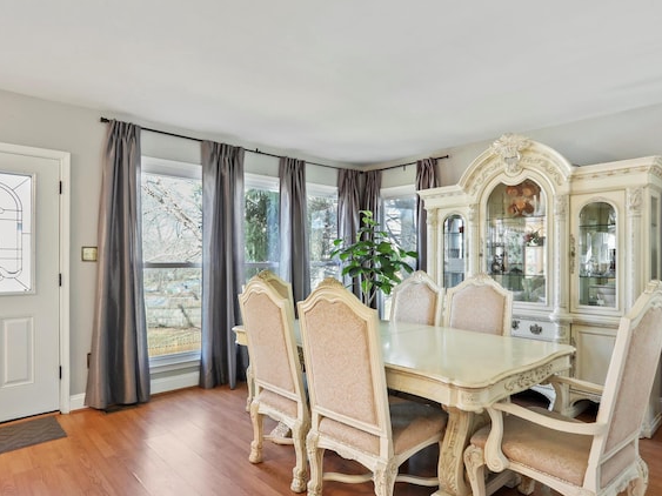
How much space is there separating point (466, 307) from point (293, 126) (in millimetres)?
2244

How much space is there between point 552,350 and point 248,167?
3.39 m

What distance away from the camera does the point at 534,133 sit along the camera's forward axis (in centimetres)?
408

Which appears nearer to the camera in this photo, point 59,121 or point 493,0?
point 493,0

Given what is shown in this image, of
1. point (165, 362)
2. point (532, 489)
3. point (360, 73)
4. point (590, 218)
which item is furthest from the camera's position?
point (165, 362)

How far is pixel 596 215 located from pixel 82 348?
13.8ft

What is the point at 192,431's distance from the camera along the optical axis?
9.97 ft

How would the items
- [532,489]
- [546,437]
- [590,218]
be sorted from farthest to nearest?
1. [590,218]
2. [532,489]
3. [546,437]

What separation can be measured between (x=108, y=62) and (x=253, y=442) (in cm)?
250

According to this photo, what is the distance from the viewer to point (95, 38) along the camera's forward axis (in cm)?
238

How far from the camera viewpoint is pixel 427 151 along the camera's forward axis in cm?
487

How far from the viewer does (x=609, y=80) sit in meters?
2.93

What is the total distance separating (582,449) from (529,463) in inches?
8.3

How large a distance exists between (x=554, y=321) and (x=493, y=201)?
116cm

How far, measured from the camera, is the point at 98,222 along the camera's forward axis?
3.56m

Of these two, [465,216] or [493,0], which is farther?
[465,216]

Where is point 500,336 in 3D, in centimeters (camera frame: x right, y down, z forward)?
(104, 54, 262)

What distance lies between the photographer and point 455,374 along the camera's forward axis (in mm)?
1805

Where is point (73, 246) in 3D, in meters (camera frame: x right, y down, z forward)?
(-2.06, -0.01, 3.46)

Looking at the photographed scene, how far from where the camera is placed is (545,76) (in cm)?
288

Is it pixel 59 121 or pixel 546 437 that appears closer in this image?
pixel 546 437

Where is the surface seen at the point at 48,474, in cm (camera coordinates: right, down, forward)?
(-159, 128, 243)

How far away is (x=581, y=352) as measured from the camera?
3308 mm
